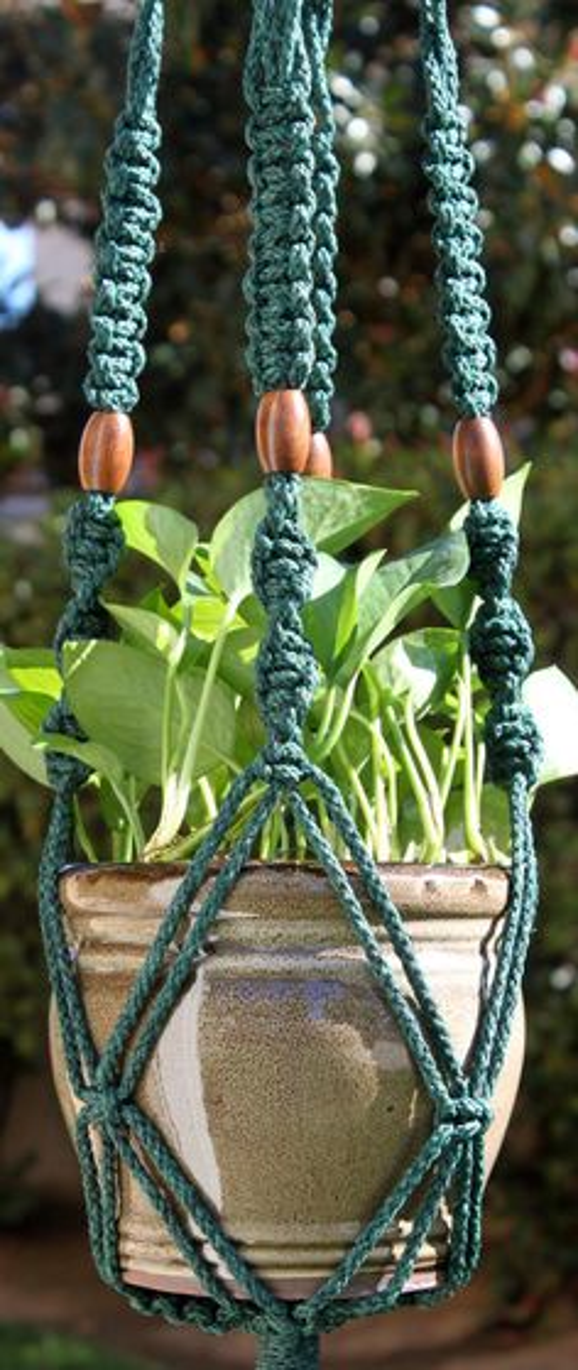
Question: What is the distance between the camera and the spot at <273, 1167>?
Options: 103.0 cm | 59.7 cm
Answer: 103.0 cm

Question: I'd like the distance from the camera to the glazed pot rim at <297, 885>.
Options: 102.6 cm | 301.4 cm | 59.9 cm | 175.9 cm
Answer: 102.6 cm

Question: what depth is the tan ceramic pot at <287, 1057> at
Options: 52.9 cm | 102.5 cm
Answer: 102.5 cm

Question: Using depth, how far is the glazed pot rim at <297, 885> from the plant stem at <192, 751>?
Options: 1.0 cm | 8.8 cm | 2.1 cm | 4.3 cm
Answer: 8.8 cm

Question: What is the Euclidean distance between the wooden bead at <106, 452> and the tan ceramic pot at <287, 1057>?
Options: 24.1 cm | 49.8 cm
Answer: 24.1 cm

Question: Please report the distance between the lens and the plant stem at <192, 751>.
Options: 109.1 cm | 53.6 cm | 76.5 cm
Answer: 109.1 cm

